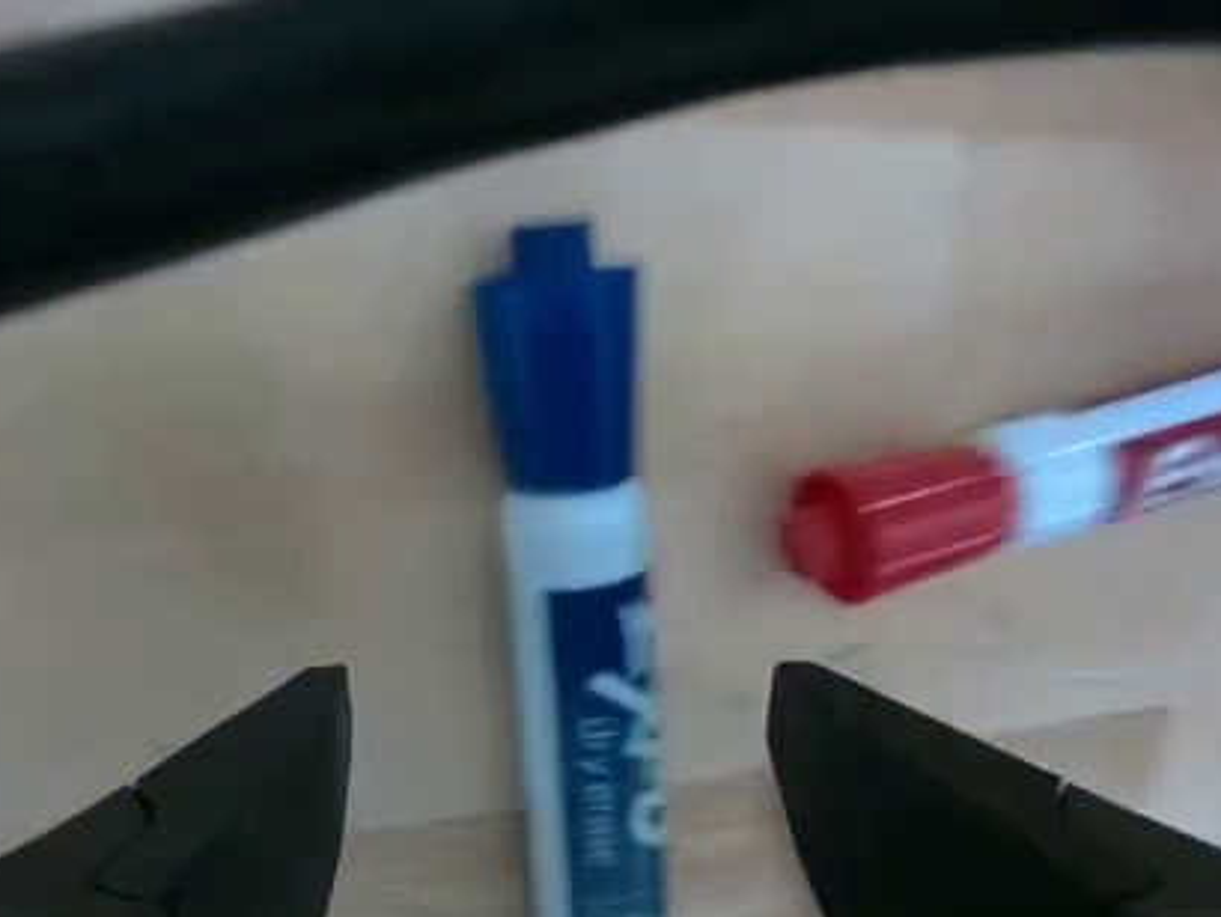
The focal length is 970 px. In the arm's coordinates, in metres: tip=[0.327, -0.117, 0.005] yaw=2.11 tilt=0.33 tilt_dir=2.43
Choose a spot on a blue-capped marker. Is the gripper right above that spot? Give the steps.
Blue-capped marker: pixel (573, 742)
Spot straight below the gripper: (570, 712)
Offset right in the image: about 0.001 m
Offset up in the image: about -0.004 m
Image right, in the arm's axes = (cos(yaw), sin(yaw)) = (cos(2.11), sin(2.11)) = (-0.513, 0.858)
Image up, in the arm's axes = (-sin(yaw), cos(yaw)) = (-0.858, -0.513)
Move = offset right * image right + offset up * image up = 0.001 * (-0.513, 0.858) + (-0.004) * (-0.858, -0.513) = (0.003, 0.003) m
Target = tip + move = (0.327, -0.117) + (0.003, 0.003) = (0.330, -0.114) m
Length of the move = sqrt(0.003^2 + 0.003^2) = 0.004 m
Lined up (within 0.02 m)? 0.004 < 0.02, so yes
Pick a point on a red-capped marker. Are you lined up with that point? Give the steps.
Red-capped marker: pixel (1100, 474)
Spot straight below the gripper: (570, 712)
Offset right in the image: about 0.070 m
Offset up in the image: about 0.024 m
Image right, in the arm's axes = (cos(yaw), sin(yaw)) = (cos(2.11), sin(2.11)) = (-0.513, 0.858)
Image up, in the arm's axes = (-sin(yaw), cos(yaw)) = (-0.858, -0.513)
Move = offset right * image right + offset up * image up = 0.070 * (-0.513, 0.858) + 0.024 * (-0.858, -0.513) = (-0.057, 0.048) m
Target = tip + move = (0.327, -0.117) + (-0.057, 0.048) = (0.270, -0.069) m
Length of the move = sqrt((-0.057)^2 + 0.048^2) = 0.075 m
Lined up (within 0.02 m)? 0.075 >= 0.02, so no
